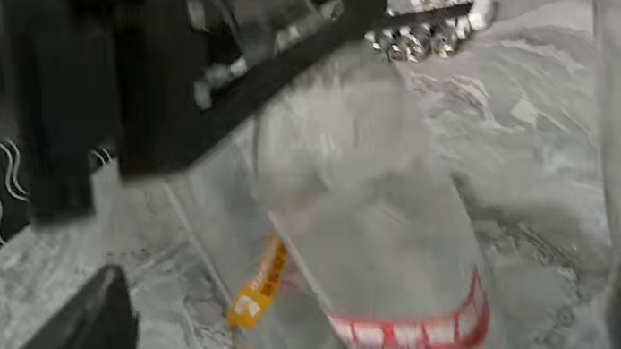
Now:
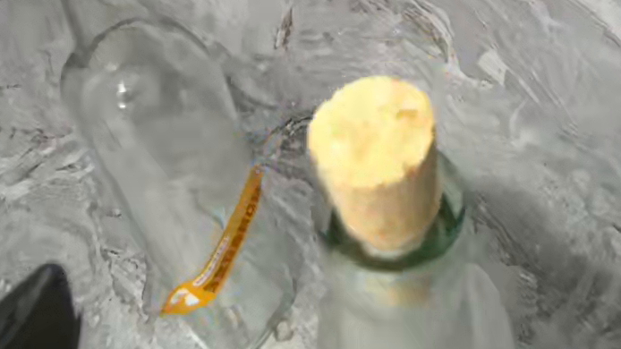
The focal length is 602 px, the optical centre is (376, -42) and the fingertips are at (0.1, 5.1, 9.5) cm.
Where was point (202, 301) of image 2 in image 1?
[262, 308]
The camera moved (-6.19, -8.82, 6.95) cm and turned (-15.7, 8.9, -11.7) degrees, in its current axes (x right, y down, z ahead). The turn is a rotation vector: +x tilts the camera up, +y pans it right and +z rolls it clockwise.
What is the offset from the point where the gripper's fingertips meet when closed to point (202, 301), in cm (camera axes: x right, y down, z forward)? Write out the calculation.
Same point in image 1: (262, 308)
Lens distortion: small
With the camera's turn undone = (262, 308) rotated by (15.7, -8.9, 11.7) degrees = (130, 89)
Shift in y = 89 − 301 = -212 px
Pixels from centre = 89 − (-42) = 131 px
Depth = (focal length × move down − pixels from centre × move ahead) ÷ shift = (602 × (-8.82) − 131 × 6.95) ÷ (-212) = (-5309.64 − 910.45) ÷ (-212) = -6220.09 ÷ (-212) = 29.3 cm
Right of the camera ≈ -8.5 cm
Down from the camera ≈ 15.6 cm
From the fingertips = (right, down, depth) − fingertips = (-8.5, 15.6, 29.3) − (0.1, 5.1, 9.5) = (-8.6, 10.5, 19.8) cm
Would closing now pinch that exact spot? no
